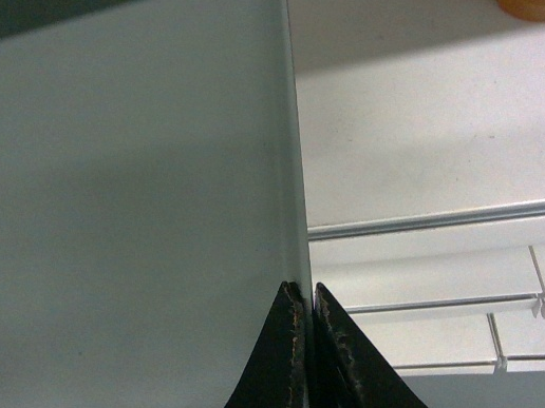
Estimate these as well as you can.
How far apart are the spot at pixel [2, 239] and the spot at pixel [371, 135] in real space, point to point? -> 0.223 m
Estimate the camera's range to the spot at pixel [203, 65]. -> 0.143 m
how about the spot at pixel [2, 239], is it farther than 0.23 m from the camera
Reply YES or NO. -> NO
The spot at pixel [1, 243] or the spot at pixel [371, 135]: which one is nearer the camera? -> the spot at pixel [1, 243]
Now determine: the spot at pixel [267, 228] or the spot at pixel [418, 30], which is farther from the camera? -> the spot at pixel [418, 30]
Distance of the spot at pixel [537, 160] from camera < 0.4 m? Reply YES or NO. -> YES
